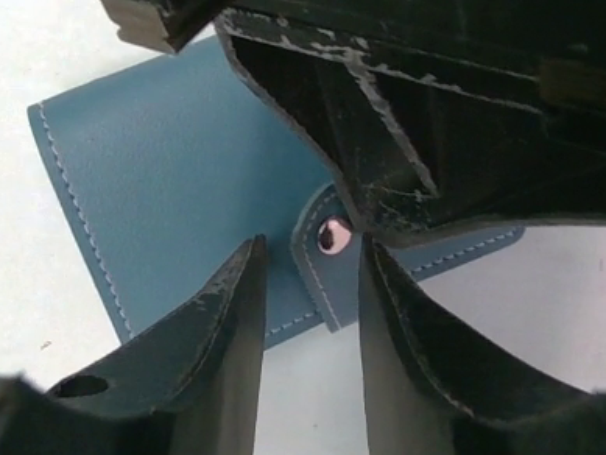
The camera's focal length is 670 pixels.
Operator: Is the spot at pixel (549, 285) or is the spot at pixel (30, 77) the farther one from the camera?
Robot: spot at pixel (549, 285)
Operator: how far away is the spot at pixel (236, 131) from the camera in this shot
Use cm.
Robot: 15.0
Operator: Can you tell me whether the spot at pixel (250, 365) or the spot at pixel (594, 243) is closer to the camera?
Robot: spot at pixel (250, 365)
